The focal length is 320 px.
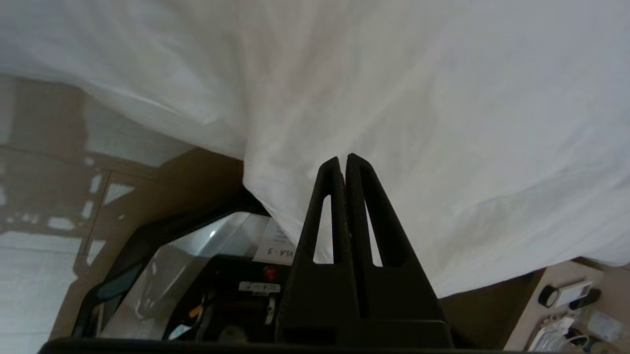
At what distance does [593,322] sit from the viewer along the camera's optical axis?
3.100ft

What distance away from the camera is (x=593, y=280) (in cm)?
94.2

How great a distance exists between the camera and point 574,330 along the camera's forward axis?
961 mm

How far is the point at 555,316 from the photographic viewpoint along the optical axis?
33.99 inches

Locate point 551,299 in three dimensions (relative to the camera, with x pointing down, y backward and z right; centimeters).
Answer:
(29.0, -78.4, 57.6)

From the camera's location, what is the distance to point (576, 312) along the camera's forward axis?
0.930 m

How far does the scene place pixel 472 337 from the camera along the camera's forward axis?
920 mm

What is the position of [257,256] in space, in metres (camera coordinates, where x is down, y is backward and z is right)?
(0.146, -0.622, -0.113)

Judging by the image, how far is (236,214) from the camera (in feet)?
1.853

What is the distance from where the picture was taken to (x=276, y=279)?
0.640 m

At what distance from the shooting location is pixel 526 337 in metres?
0.811
